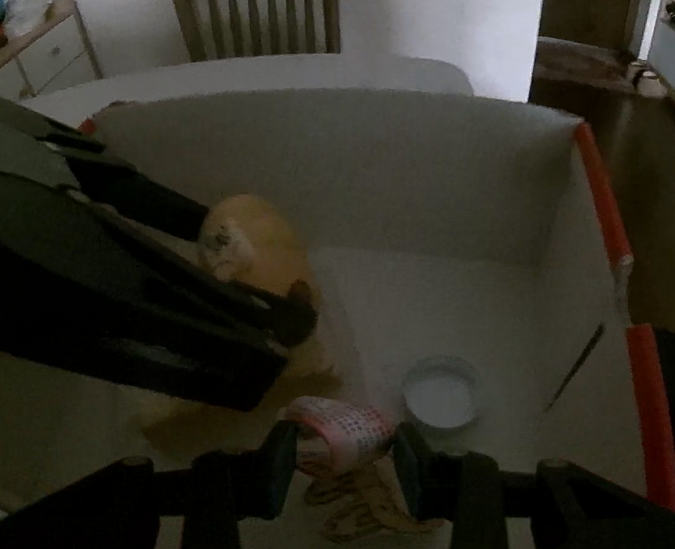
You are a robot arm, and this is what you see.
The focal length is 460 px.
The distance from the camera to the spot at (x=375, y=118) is 0.222 meters.
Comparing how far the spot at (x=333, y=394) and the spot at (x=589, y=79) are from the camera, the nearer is the spot at (x=333, y=394).
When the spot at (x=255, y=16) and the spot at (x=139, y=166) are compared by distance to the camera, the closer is the spot at (x=139, y=166).
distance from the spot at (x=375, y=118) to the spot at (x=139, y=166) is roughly 0.152 meters
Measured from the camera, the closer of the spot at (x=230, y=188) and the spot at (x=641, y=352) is the spot at (x=641, y=352).
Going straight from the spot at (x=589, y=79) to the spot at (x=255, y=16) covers 1.870 meters.
